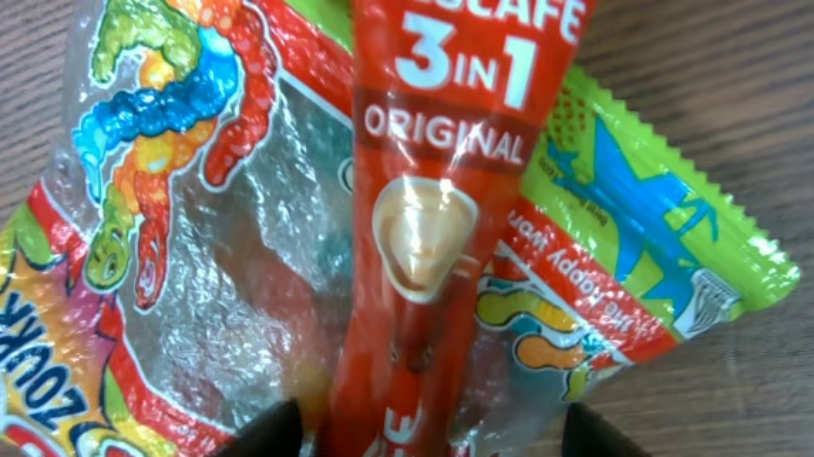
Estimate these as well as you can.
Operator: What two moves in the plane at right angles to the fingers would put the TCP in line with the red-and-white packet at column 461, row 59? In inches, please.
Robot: Aligning the claw with the red-and-white packet at column 461, row 59 in the gripper frame takes 0.2 inches right and 2.7 inches up.
